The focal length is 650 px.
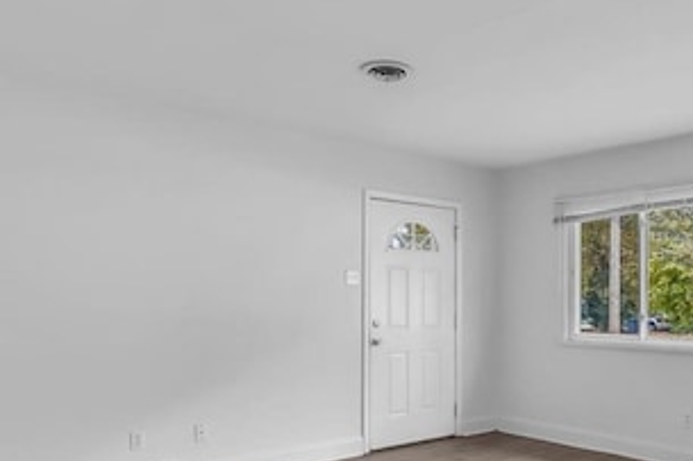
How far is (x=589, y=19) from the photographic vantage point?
9.22 feet

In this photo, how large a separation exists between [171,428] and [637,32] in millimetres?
3663

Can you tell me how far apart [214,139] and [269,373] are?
167 cm

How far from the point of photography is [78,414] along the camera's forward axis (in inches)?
167

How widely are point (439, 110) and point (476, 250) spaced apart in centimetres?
203

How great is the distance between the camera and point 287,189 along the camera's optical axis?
16.7 feet

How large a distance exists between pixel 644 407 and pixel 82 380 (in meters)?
3.85

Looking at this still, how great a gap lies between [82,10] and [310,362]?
2762 mm

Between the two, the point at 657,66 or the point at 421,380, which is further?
the point at 421,380

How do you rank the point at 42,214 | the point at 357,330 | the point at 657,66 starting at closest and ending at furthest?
the point at 657,66 < the point at 42,214 < the point at 357,330

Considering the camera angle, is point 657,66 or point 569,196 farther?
point 569,196

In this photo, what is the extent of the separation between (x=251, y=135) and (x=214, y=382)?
1750 mm

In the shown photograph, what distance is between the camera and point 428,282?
572 centimetres

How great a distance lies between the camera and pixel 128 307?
4464mm

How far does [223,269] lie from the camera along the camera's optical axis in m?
4.80

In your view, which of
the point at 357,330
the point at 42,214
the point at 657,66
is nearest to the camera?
the point at 657,66

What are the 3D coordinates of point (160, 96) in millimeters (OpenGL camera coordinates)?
(-1100, 819, -4531)

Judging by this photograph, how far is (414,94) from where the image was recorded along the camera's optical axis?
4.05 m

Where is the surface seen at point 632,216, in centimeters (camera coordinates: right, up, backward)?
(236, 12, -507)

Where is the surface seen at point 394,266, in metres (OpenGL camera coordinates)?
(0.43, -0.31, -5.56)

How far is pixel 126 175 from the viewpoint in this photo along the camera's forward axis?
454 cm

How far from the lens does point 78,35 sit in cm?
357

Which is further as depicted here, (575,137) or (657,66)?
(575,137)
